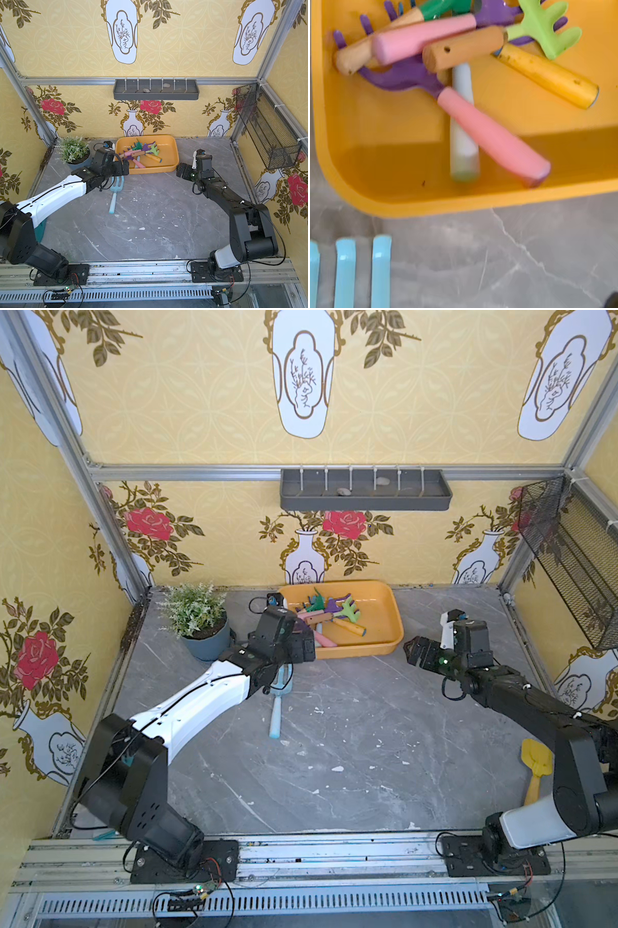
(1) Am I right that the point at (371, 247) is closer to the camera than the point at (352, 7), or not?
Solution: yes
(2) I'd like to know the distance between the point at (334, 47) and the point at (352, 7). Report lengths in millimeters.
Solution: about 60 mm
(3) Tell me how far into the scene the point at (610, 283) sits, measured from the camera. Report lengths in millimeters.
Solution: about 310 mm
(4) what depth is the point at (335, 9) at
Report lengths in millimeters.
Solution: about 292 mm
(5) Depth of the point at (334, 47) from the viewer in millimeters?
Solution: about 277 mm
